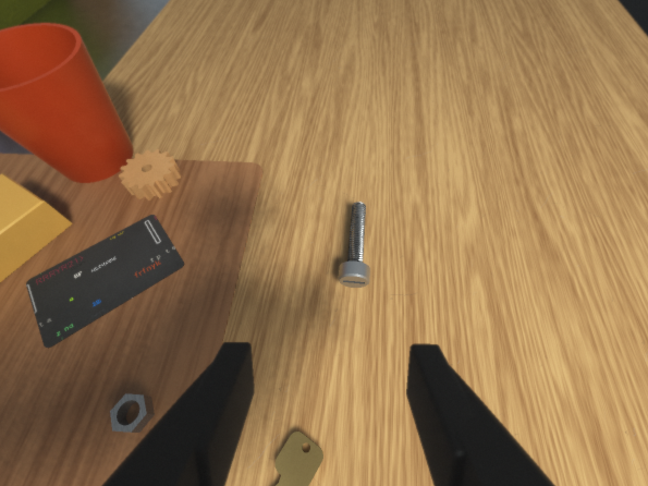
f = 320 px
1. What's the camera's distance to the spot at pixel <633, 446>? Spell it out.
Fifteen centimetres.
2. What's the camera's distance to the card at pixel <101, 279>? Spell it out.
Twenty centimetres.
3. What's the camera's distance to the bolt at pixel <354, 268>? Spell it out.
Eighteen centimetres.
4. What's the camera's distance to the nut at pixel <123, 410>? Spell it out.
Sixteen centimetres.
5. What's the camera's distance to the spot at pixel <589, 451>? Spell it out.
Fifteen centimetres.
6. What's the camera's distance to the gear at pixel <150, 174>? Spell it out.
Twenty-three centimetres.
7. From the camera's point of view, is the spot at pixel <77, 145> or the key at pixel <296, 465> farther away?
The spot at pixel <77, 145>.
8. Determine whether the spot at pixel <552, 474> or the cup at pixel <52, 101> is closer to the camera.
The spot at pixel <552, 474>.
